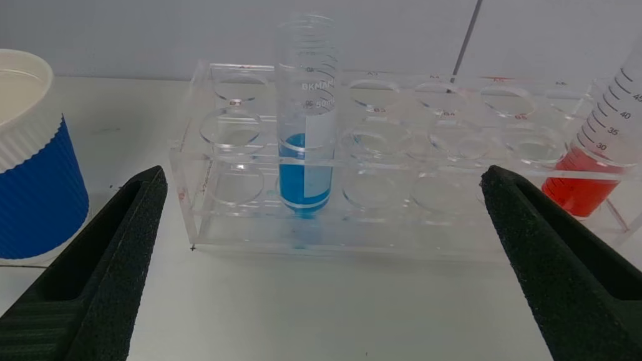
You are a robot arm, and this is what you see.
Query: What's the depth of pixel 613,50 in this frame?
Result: 0.350 metres
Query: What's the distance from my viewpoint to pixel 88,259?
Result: 0.082 metres
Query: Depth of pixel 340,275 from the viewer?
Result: 0.241 metres
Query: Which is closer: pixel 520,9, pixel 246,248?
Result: pixel 246,248
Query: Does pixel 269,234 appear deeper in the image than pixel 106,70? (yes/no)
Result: no
